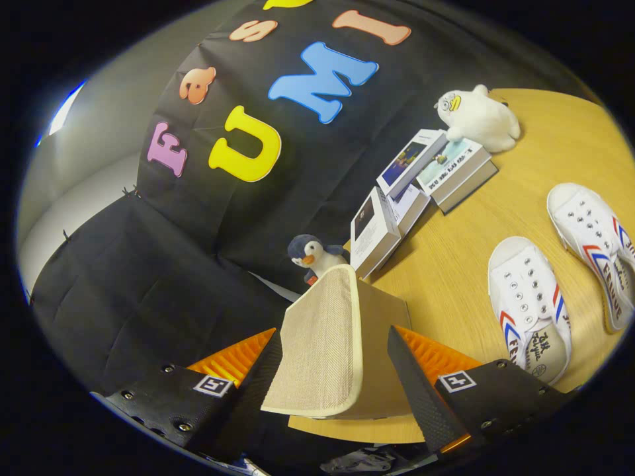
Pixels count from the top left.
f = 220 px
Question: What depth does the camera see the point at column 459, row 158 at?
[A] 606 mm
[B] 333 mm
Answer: [B] 333 mm

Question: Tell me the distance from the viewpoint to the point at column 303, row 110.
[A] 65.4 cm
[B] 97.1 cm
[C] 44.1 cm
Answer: [A] 65.4 cm

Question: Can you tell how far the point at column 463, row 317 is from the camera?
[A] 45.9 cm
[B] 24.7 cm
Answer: [B] 24.7 cm

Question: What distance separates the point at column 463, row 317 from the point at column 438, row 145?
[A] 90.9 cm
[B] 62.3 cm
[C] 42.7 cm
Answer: [C] 42.7 cm

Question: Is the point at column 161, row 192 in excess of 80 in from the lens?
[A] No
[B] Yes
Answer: [A] No

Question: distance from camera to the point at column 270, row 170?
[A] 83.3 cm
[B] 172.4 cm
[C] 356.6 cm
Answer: [A] 83.3 cm

